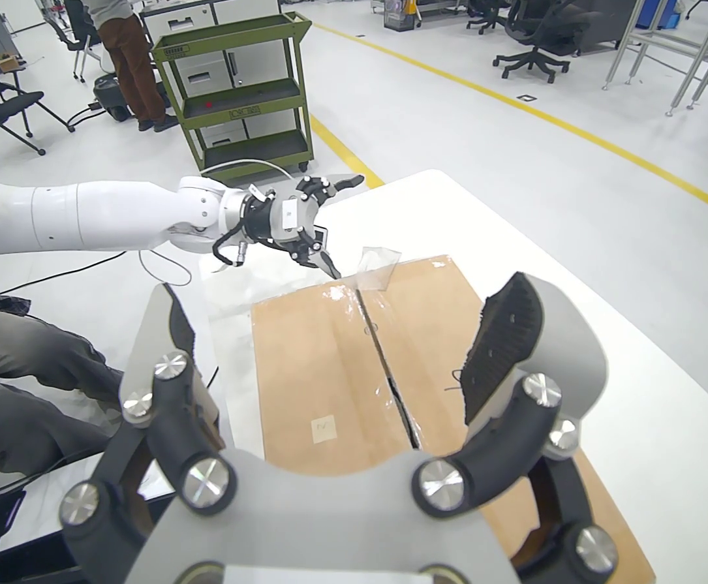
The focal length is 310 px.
Find the depth of the loose tape @ (x=380, y=261). 0.37m
Find the depth of the spot at pixel (x=526, y=184). 1.71m
Find the depth of the spot at pixel (x=295, y=86). 1.51m
Find the depth of the spot at pixel (x=572, y=147). 1.93m
Find the depth of the spot at pixel (x=414, y=436). 0.26m
Find the depth of the spot at pixel (x=603, y=53). 3.09m
